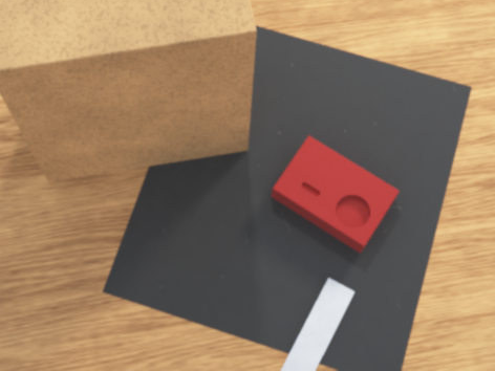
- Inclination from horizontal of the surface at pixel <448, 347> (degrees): 0
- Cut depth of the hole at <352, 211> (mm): 6
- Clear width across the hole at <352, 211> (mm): 30
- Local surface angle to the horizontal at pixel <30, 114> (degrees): 90
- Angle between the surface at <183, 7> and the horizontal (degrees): 0
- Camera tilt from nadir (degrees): 18
